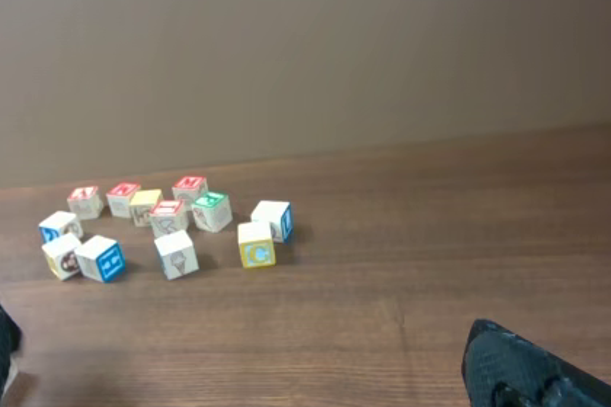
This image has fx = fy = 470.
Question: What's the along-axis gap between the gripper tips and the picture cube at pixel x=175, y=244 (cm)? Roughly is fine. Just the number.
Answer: 29

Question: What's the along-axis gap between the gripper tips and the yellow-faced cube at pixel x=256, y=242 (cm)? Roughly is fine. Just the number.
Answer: 28

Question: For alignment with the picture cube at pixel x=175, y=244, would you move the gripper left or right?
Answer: left

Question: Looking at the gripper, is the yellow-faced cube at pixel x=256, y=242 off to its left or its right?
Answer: right

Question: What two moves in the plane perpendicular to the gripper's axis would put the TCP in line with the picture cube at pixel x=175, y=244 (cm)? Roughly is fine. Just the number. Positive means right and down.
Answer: [-6, 17]

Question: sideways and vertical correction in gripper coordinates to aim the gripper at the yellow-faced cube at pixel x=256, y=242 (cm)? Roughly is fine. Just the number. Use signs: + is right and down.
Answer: [2, 16]

